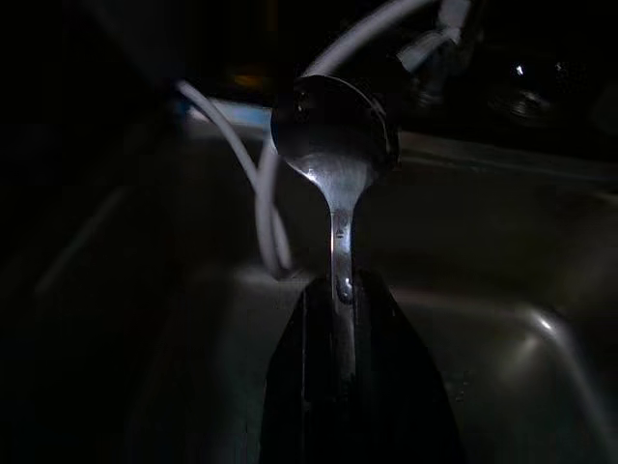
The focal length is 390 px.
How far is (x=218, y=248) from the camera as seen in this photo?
426 mm

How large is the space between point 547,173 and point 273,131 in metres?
0.333

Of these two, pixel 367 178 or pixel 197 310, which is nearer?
pixel 367 178

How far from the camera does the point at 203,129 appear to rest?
14.42 inches

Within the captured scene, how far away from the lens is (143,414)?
0.332 m

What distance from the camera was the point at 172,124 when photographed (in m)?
0.357

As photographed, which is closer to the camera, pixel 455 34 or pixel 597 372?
pixel 455 34

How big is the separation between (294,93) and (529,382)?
44.6 cm

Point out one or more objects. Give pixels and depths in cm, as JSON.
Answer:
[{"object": "spoon", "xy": [333, 134], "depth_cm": 12.0}]

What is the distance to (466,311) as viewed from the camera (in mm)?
463

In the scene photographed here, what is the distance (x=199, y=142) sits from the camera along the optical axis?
36.5cm

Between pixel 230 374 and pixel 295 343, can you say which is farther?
pixel 230 374

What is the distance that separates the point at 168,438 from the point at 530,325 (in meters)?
0.408

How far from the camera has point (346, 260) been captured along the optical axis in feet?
0.340

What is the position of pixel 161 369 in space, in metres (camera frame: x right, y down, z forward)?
(-0.142, 0.144, 0.363)

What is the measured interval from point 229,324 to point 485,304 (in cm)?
30.1

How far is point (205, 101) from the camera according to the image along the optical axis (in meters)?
0.361

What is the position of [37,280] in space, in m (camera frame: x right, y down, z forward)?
(-0.150, 0.035, 0.210)
